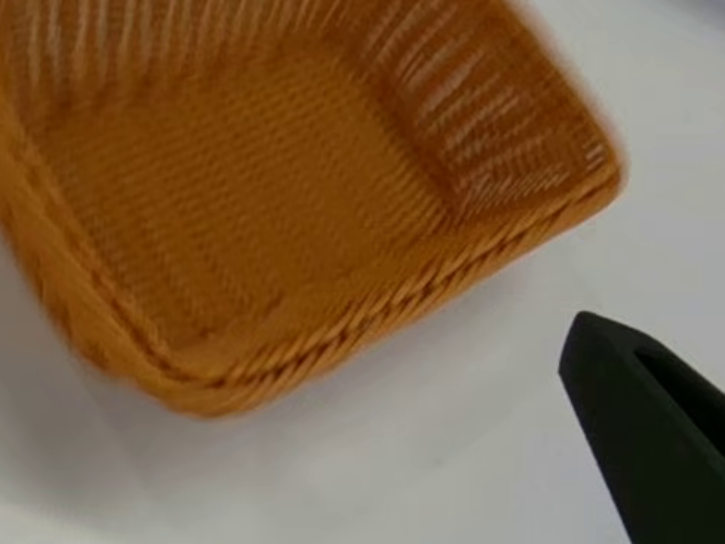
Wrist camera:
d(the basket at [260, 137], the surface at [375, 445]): 16.2 cm.
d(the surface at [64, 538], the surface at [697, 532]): 28.5 cm.
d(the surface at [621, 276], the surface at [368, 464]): 23.2 cm.
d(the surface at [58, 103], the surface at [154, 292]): 9.5 cm.
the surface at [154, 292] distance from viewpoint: 40.9 cm.
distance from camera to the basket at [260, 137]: 48.4 cm.
